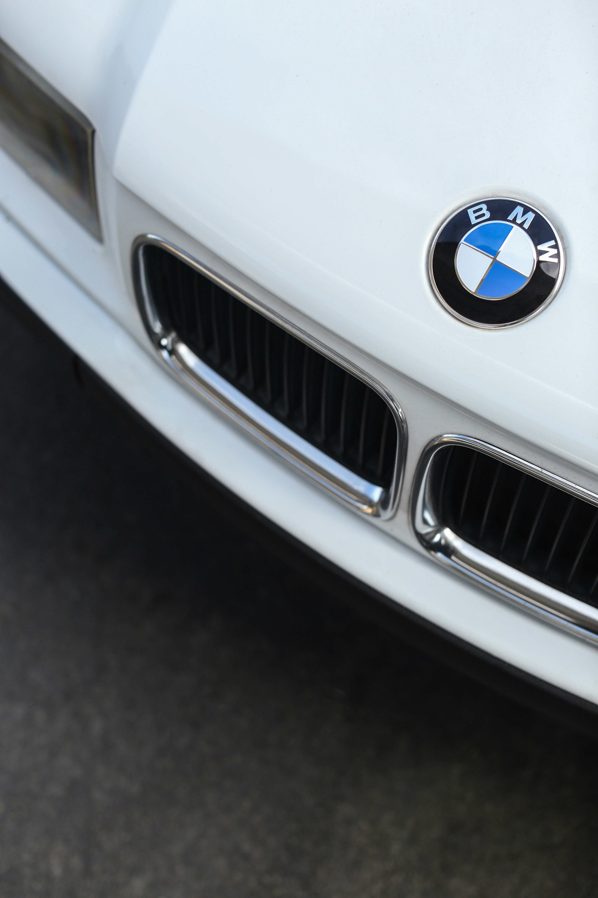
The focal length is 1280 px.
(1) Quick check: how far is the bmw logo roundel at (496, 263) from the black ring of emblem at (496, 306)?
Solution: 2.6 cm
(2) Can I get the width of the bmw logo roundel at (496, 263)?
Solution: 8.1 cm
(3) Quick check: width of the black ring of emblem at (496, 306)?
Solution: 8.2 cm
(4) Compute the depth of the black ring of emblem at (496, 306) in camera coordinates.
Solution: 77.2 cm
